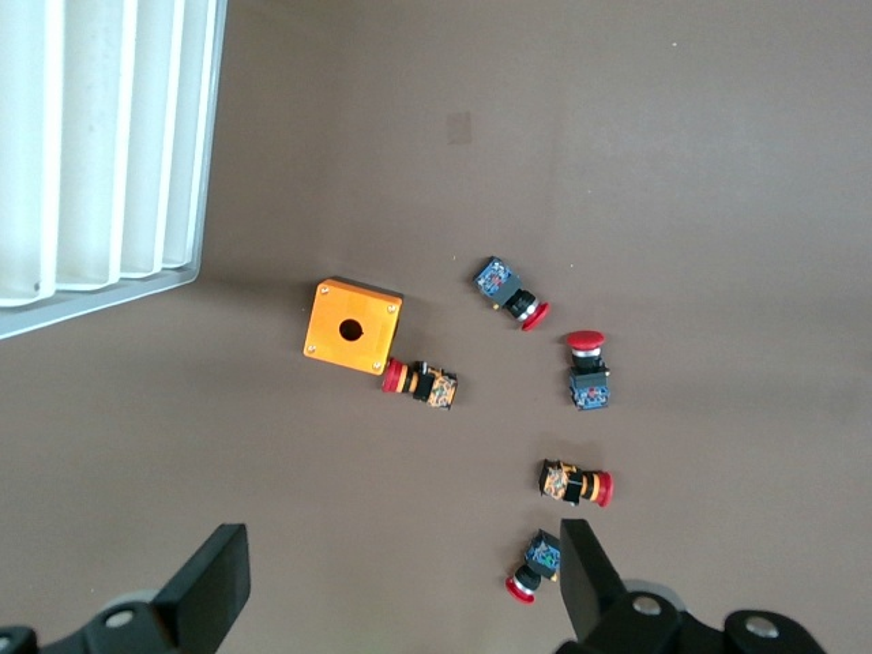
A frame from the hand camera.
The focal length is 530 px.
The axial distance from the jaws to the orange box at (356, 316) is 335 mm.
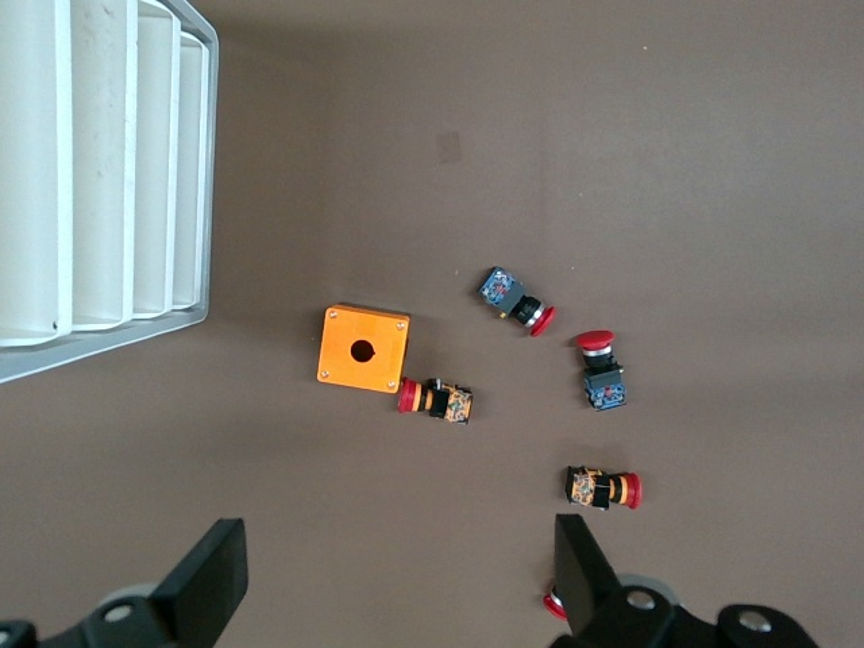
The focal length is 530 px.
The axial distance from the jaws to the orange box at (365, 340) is 339 mm.
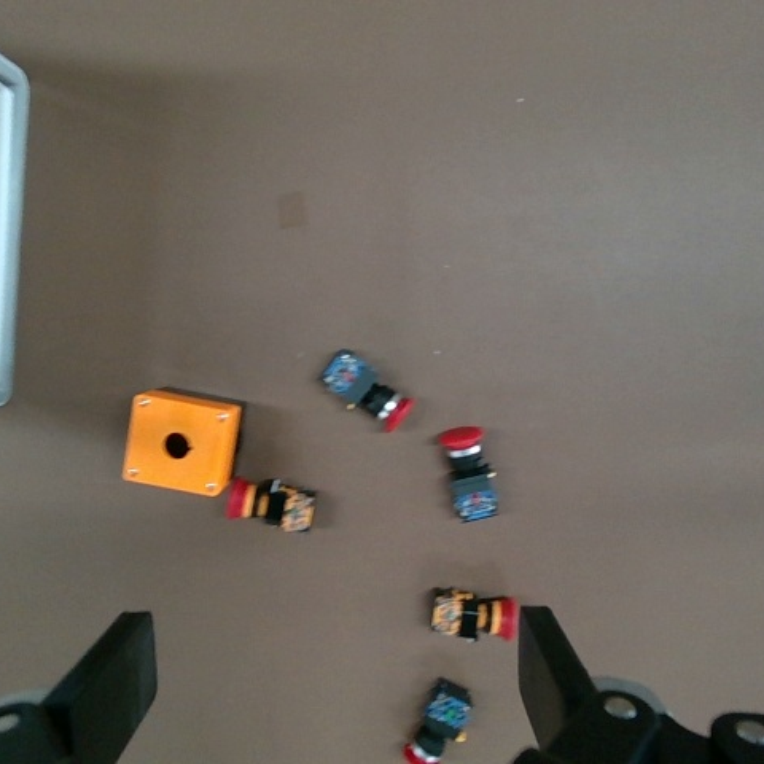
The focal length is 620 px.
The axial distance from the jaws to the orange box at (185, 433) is 330 mm.
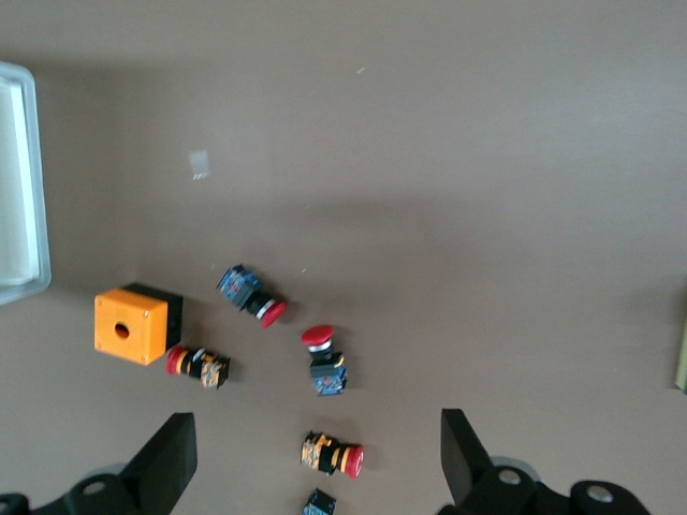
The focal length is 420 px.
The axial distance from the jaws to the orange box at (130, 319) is 328 mm.
